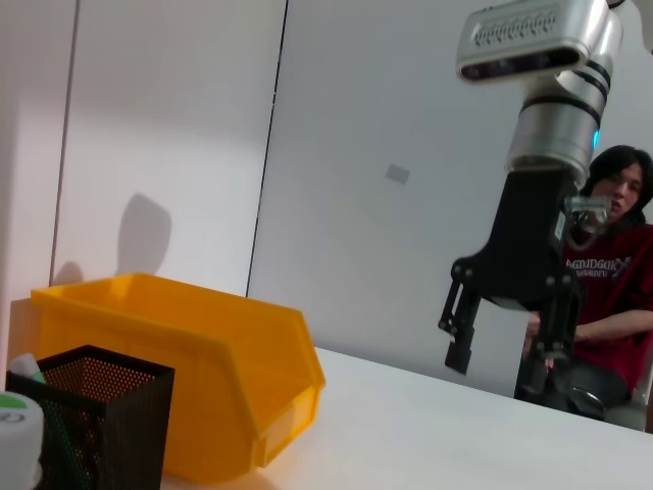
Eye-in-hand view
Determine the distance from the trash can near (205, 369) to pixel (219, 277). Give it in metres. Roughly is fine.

It comes to 0.39 m.

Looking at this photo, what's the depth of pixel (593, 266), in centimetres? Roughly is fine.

The camera is 223 cm from pixel (593, 266).

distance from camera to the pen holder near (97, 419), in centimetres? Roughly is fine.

Looks like 35 cm.

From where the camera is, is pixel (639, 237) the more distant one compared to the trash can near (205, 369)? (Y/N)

Y

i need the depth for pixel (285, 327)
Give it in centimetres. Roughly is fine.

Roughly 58 cm from the viewpoint.

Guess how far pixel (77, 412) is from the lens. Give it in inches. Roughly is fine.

The depth is 14 in.

